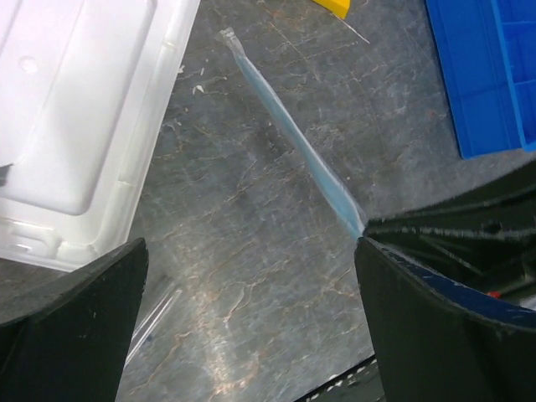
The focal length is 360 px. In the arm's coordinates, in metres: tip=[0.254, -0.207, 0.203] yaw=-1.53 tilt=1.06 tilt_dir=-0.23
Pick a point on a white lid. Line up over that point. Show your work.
White lid: pixel (33, 79)
Where the gripper would land: (156, 246)
Gap right in the picture ≈ -0.102 m
Gap up in the picture ≈ 0.131 m
Picture right, in the arm's axes = (cos(yaw), sin(yaw)) = (cos(-1.53), sin(-1.53)) = (0.041, -0.999)
Picture up, in the arm's axes = (-sin(yaw), cos(yaw)) = (0.999, 0.041)
Move = gap right × picture right + gap up × picture up = -0.102 × (0.041, -0.999) + 0.131 × (0.999, 0.041) = (0.127, 0.107) m
Target = tip + move = (0.254, -0.207) + (0.127, 0.107) = (0.381, -0.100) m
Distance to move = √(0.127² + 0.107²) = 0.166 m
Lined up before the move (within 0.02 m)? 0.166 ≥ 0.02, so no
